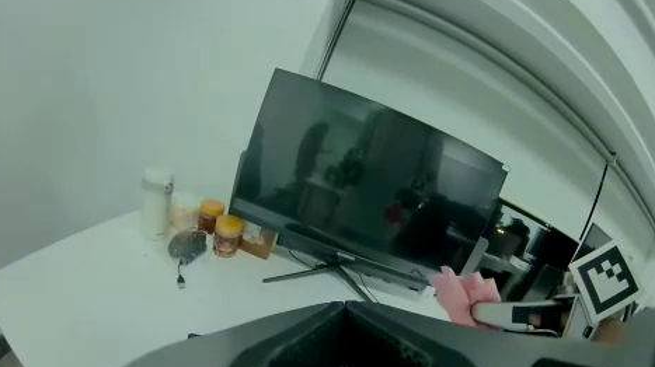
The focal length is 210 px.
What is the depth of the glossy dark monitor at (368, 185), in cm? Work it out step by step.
Physical size ≈ 34.9 cm
Endpoints: (344, 252), (397, 111)
Apparent size = √((397 - 344)² + (252 - 111)²) = 151 px
Distance from the camera = focal length · physical size / apparent size = 210 · 34.9 / 151 = 48.5 cm
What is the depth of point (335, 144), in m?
0.454
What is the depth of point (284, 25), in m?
0.547
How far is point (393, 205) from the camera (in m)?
0.477
